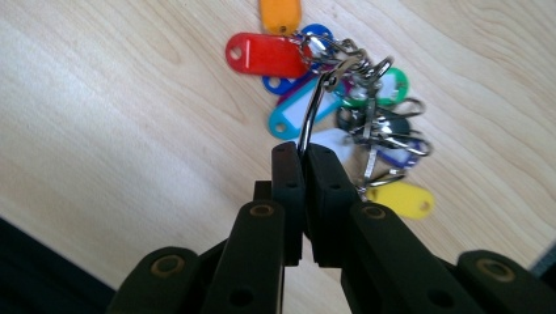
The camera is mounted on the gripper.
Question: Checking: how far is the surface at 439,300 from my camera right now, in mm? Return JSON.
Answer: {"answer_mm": 48}

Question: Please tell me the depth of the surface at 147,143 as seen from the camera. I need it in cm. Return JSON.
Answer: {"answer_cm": 16.5}

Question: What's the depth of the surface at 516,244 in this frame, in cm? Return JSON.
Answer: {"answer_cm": 20.7}

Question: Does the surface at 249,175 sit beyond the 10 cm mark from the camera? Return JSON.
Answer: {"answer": true}

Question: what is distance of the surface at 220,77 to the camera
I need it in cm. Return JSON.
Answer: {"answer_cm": 16.3}

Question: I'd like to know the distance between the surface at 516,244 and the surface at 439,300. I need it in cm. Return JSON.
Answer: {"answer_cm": 22.0}

